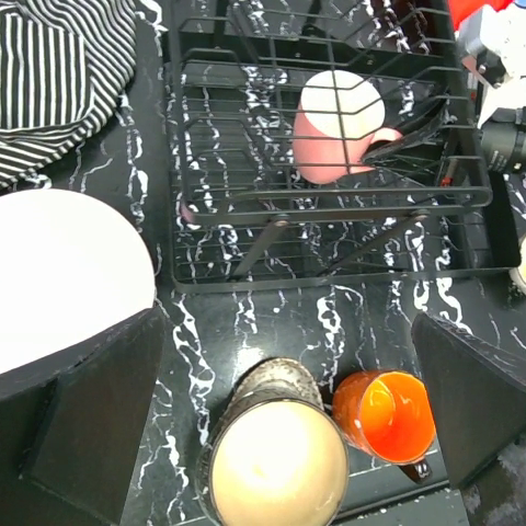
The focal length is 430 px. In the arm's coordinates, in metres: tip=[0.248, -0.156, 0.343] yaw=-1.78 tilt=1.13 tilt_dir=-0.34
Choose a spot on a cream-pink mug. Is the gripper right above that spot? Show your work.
Cream-pink mug: pixel (341, 115)
Spot straight below the gripper: (207, 356)
Gap right in the picture ≈ 0.096 m
Gap up in the picture ≈ 0.219 m
Picture right, in the arm's axes = (cos(yaw), sin(yaw)) = (cos(-1.78), sin(-1.78)) = (-0.208, -0.978)
Picture up, in the arm's axes = (-sin(yaw), cos(yaw)) = (0.978, -0.208)
Move = gap right × picture right + gap up × picture up = 0.096 × (-0.208, -0.978) + 0.219 × (0.978, -0.208) = (0.194, -0.139) m
Goal = tip + move = (0.248, -0.156) + (0.194, -0.139) = (0.442, -0.295) m
Length of the move = √(0.194² + (-0.139)²) = 0.239 m
Lined up (within 0.02 m)? 0.239 ≥ 0.02, so no
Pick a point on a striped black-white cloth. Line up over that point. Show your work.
Striped black-white cloth: pixel (38, 70)
Spot straight below the gripper: (207, 356)
Gap right in the picture ≈ -0.192 m
Gap up in the picture ≈ 0.276 m
Picture right, in the arm's axes = (cos(yaw), sin(yaw)) = (cos(-1.78), sin(-1.78)) = (-0.208, -0.978)
Picture up, in the arm's axes = (-sin(yaw), cos(yaw)) = (0.978, -0.208)
Move = gap right × picture right + gap up × picture up = -0.192 × (-0.208, -0.978) + 0.276 × (0.978, -0.208) = (0.310, 0.130) m
Goal = tip + move = (0.248, -0.156) + (0.310, 0.130) = (0.558, -0.026) m
Length of the move = √(0.310² + 0.130²) = 0.336 m
Lined up before the move (within 0.02 m)? 0.336 ≥ 0.02, so no
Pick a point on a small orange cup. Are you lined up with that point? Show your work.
Small orange cup: pixel (381, 411)
Spot straight below the gripper: (207, 356)
Gap right in the picture ≈ 0.195 m
Gap up in the picture ≈ -0.057 m
Picture right, in the arm's axes = (cos(yaw), sin(yaw)) = (cos(-1.78), sin(-1.78)) = (-0.208, -0.978)
Picture up, in the arm's axes = (-sin(yaw), cos(yaw)) = (0.978, -0.208)
Move = gap right × picture right + gap up × picture up = 0.195 × (-0.208, -0.978) + (-0.057) × (0.978, -0.208) = (-0.096, -0.179) m
Goal = tip + move = (0.248, -0.156) + (-0.096, -0.179) = (0.152, -0.335) m
Length of the move = √((-0.096)² + (-0.179)²) = 0.203 m
Lined up (within 0.02 m)? 0.203 ≥ 0.02, so no
